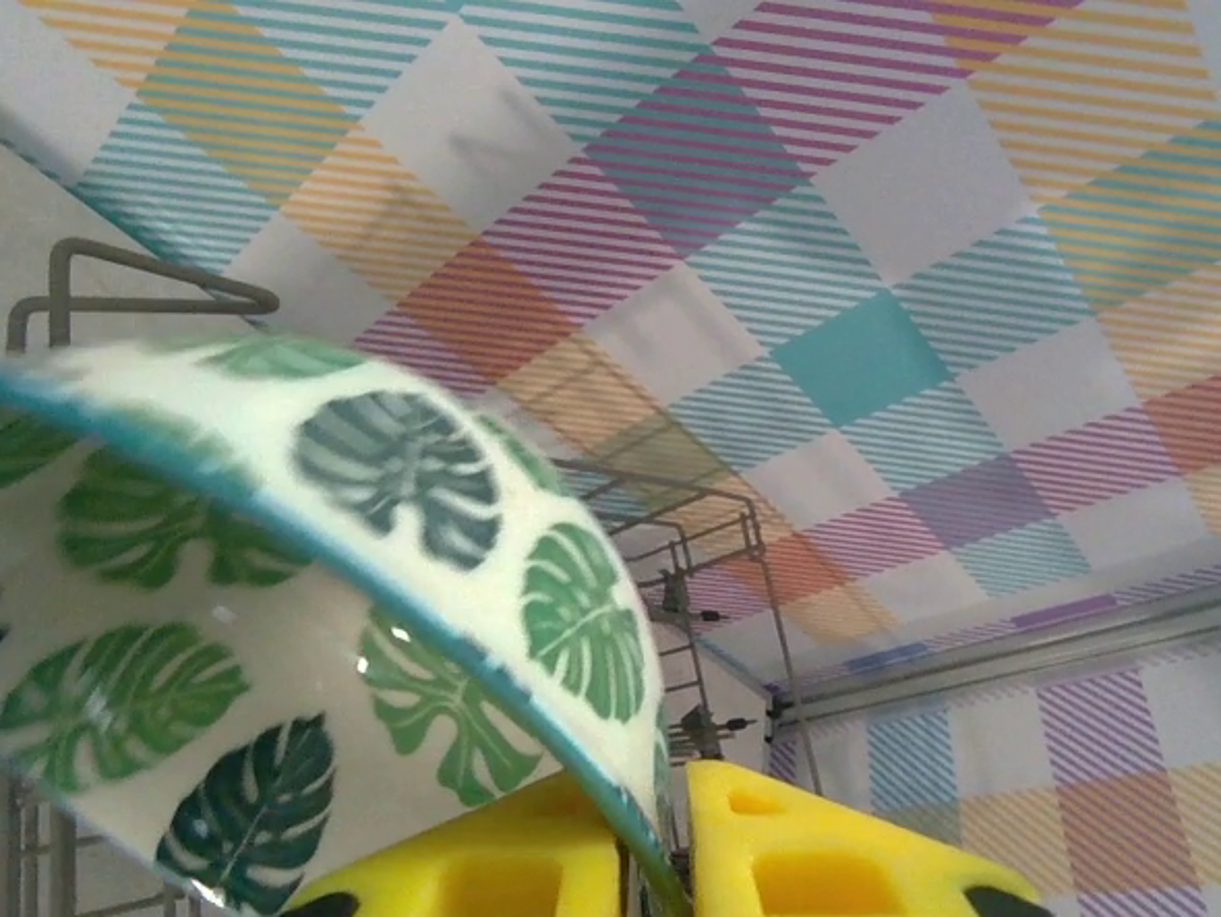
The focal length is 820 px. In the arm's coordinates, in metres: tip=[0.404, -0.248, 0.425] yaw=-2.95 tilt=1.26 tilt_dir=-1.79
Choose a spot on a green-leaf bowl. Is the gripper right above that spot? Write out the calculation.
Green-leaf bowl: at (313, 601)
Spot straight below the gripper: (237, 894)
Gap right in the picture ≈ -0.008 m, ignoring height (the point only appears right of the landing spot because of the viewpoint)
Gap up in the picture ≈ 0.048 m
Picture right, in the arm's axes = (cos(yaw), sin(yaw)) = (cos(-2.95), sin(-2.95)) = (-0.982, -0.190)
Picture up, in the arm's axes = (-sin(yaw), cos(yaw)) = (0.190, -0.982)
Move = gap right · picture right + gap up · picture up = -0.008 · (-0.982, -0.190) + 0.048 · (0.190, -0.982) = (0.017, -0.046) m
Goal = tip + move = (0.404, -0.248) + (0.017, -0.046) = (0.421, -0.294) m
Length of the move = √(0.017² + (-0.046)²) = 0.049 m
Lined up (within 0.02 m)? 0.049 ≥ 0.02, so no
